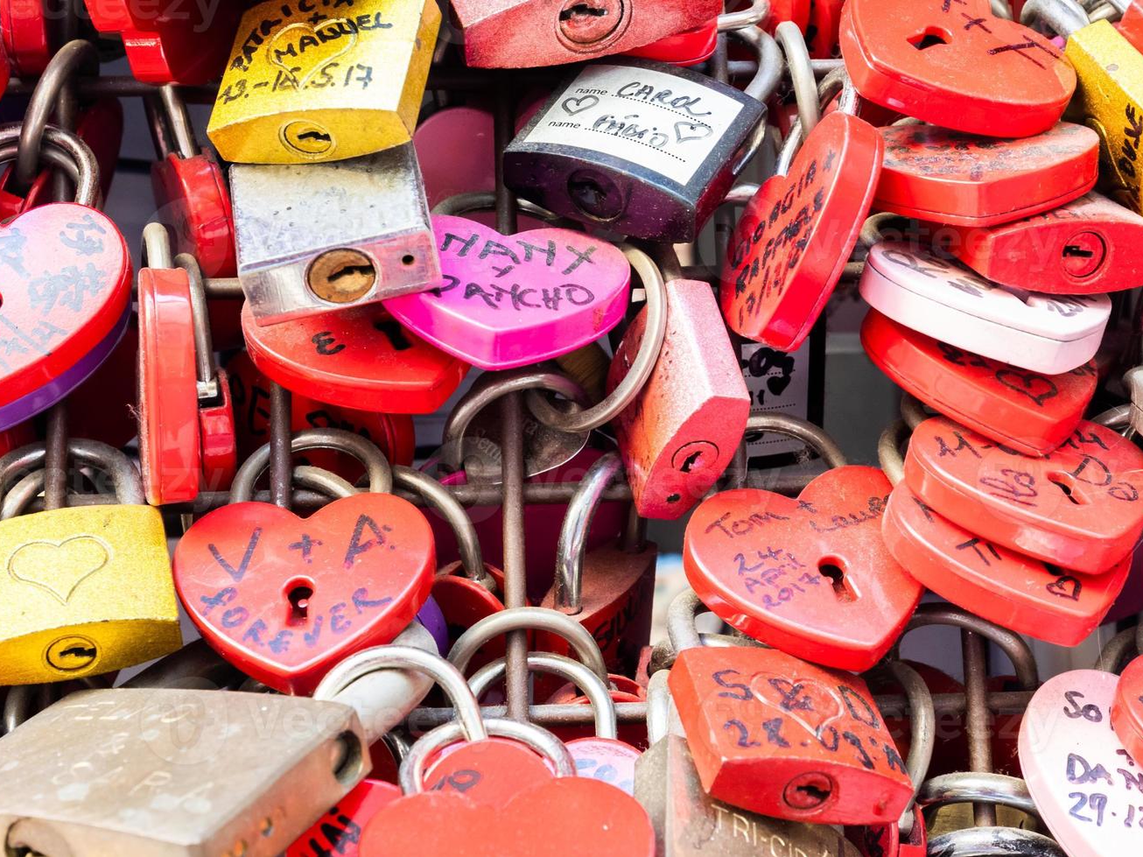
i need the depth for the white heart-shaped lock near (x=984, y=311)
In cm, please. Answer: 34.8 centimetres
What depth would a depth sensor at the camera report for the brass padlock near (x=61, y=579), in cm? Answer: 34.4 centimetres
